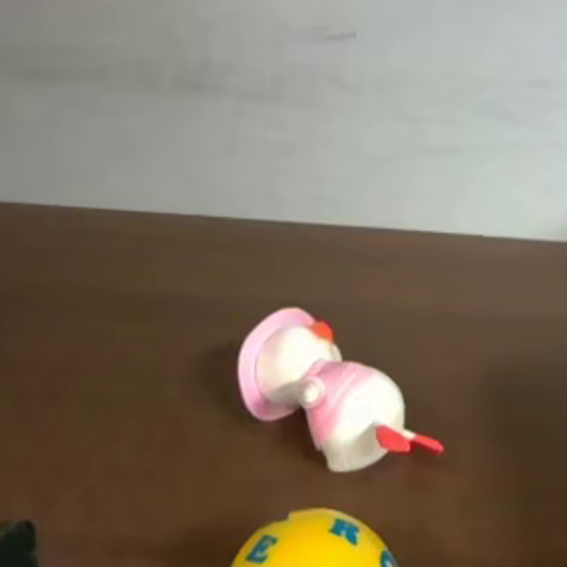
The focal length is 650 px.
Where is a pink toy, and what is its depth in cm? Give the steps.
Pixel: (297, 373)
Endpoints: (249, 334), (384, 451)
Size in pixels = √((384 − 249)² + (451 − 334)²) = 179 px
True size ≈ 10.0 cm
Distance from the camera = focal length × true size ÷ size in pixels = 650 × 10.0 ÷ 179 = 36.3 cm
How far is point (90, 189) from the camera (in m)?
0.60
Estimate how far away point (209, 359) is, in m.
0.42
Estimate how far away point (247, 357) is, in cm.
36.0
